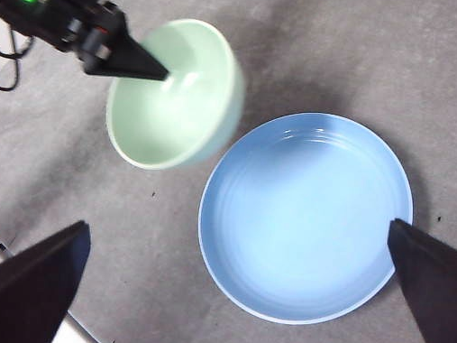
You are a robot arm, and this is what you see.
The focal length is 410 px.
Toward which side edge of the image should the bowl at (173, 100) be moved to line up with the gripper? right
Relative to the gripper, is the plate at (304, 217) on the left side? no
